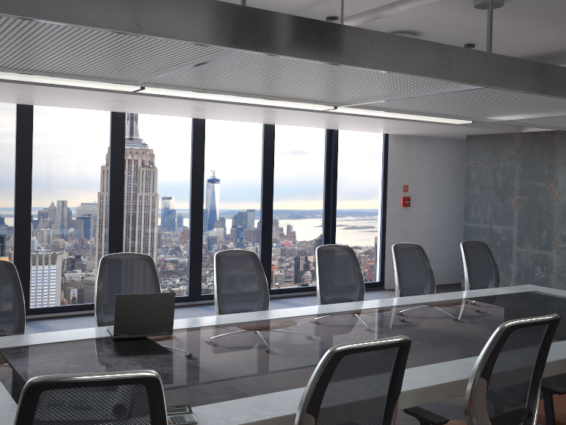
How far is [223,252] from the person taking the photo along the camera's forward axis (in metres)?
5.21

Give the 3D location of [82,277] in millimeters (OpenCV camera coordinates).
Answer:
(-2506, 813, 8090)

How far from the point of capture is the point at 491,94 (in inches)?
164

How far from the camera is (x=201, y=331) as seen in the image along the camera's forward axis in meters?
4.23

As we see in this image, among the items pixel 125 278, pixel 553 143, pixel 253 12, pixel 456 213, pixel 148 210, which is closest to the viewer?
pixel 253 12

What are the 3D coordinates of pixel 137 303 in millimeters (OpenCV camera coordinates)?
(-877, 547, 3921)

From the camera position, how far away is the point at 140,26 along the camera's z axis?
2539 millimetres

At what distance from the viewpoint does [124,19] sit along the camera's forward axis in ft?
8.21

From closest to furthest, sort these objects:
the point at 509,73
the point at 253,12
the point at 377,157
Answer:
the point at 253,12 → the point at 509,73 → the point at 377,157

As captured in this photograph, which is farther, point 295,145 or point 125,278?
point 295,145

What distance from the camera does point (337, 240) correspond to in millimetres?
10262

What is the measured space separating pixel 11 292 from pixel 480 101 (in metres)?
3.39

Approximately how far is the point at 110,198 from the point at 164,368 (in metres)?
5.19

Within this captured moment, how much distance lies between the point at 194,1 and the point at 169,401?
68.0 inches

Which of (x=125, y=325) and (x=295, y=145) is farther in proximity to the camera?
(x=295, y=145)

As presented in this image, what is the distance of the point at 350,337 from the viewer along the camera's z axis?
419cm

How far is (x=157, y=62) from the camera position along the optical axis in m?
3.25

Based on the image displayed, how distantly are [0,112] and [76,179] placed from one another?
3.86 ft

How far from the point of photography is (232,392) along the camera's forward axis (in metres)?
3.04

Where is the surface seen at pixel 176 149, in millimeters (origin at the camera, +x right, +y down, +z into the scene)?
(-1431, -847, 8710)

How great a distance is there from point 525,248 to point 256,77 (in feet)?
23.3

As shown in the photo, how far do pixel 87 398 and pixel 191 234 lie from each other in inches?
274

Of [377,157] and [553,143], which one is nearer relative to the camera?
[553,143]
